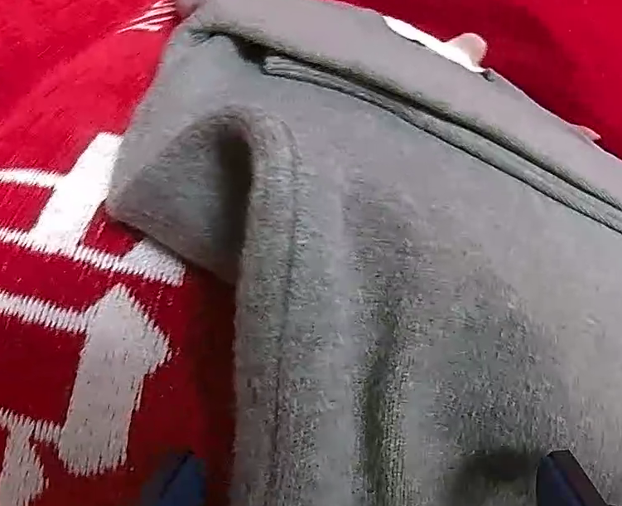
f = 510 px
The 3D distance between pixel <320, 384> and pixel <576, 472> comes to 60 mm.
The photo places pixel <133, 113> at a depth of 183 mm.
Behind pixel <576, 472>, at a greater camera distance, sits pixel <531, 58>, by 370 mm.
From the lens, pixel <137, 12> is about 308 mm away.
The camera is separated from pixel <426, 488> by 108 mm.
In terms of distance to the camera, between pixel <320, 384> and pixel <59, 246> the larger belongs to pixel <59, 246>.
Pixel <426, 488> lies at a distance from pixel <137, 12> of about 332 mm.
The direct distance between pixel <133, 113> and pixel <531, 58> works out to 427 mm.
